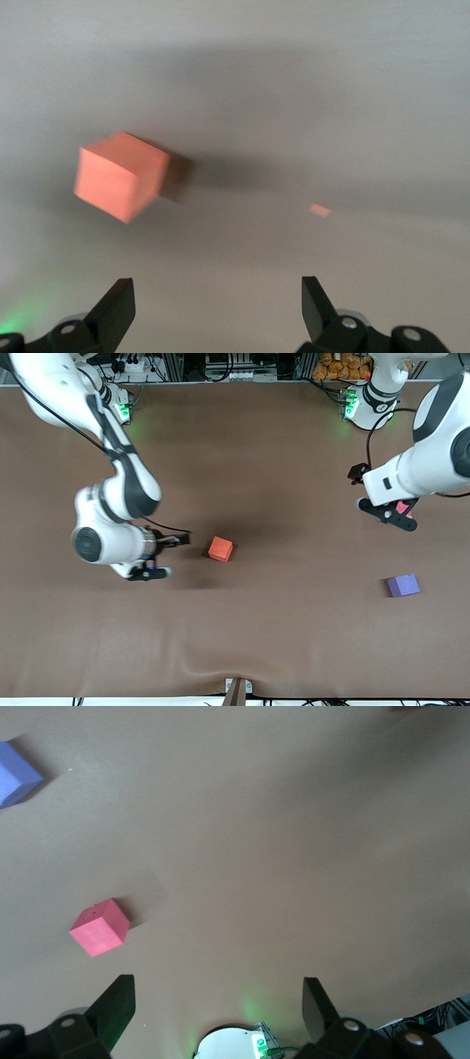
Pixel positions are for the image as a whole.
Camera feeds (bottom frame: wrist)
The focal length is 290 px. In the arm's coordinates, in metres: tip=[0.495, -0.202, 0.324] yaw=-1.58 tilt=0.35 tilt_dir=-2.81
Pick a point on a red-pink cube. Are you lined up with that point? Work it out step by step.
Red-pink cube: pixel (100, 927)
Going straight down, the gripper lands at: (205, 841)
Offset right in the picture ≈ -0.173 m
Offset up in the picture ≈ -0.116 m
Picture right, in the arm's axes = (cos(yaw), sin(yaw)) = (cos(-1.58), sin(-1.58)) = (-0.009, -1.000)
Picture up, in the arm's axes = (-sin(yaw), cos(yaw)) = (1.000, -0.009)
Move = offset right · picture right + offset up · picture up = -0.173 · (-0.009, -1.000) + (-0.116) · (1.000, -0.009) = (-0.114, 0.174) m
New position = tip + move = (0.495, -0.202) + (-0.114, 0.174) = (0.381, -0.028) m
Distance to move = √((-0.114)² + 0.174²) = 0.208 m
Lined up (within 0.02 m)? 0.208 ≥ 0.02, so no
